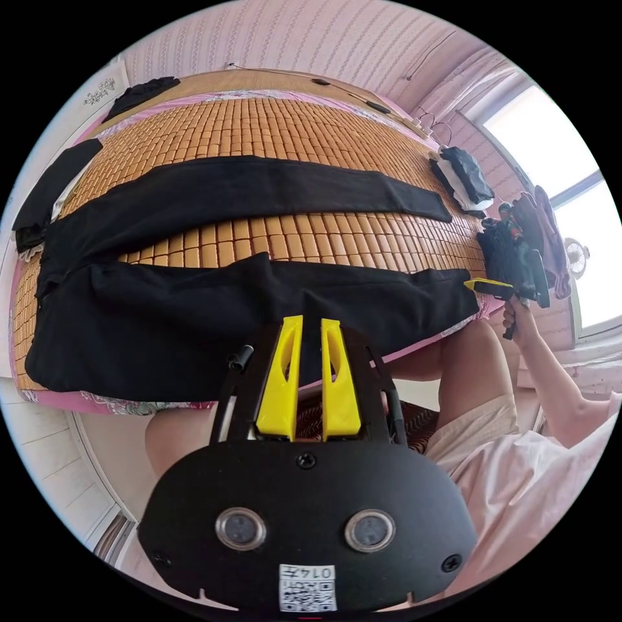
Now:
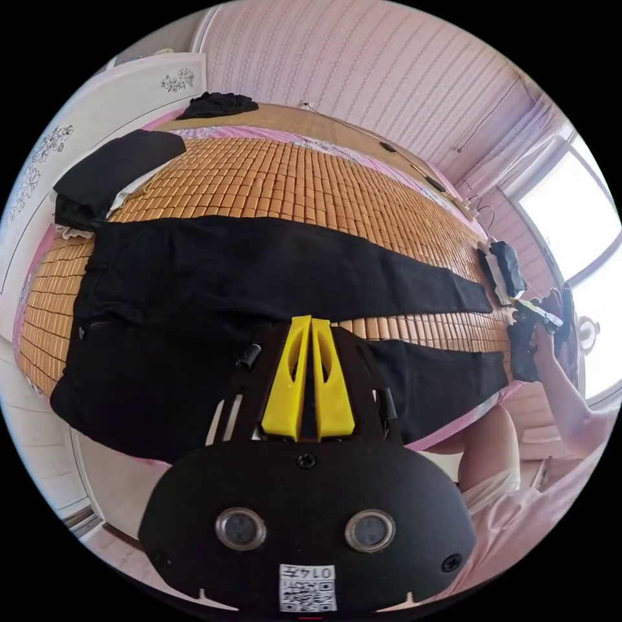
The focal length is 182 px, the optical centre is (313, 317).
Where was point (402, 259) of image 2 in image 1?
[306, 162]
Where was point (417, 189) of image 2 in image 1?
[350, 111]
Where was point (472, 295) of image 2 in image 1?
[418, 200]
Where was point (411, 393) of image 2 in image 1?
[313, 288]
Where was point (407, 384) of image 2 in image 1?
[303, 277]
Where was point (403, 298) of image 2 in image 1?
[301, 194]
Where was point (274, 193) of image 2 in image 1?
[172, 147]
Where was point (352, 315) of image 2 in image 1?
[230, 219]
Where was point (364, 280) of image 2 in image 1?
[248, 186]
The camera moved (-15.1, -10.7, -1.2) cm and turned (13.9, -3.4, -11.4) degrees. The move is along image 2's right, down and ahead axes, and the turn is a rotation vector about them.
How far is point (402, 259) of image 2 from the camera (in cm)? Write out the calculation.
Same point in image 1: (306, 162)
Lens distortion: too large to triangulate
Depth: about 39.4 cm
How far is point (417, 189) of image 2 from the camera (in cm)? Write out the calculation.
Same point in image 1: (350, 111)
Lens distortion: too large to triangulate
Depth: about 70.0 cm
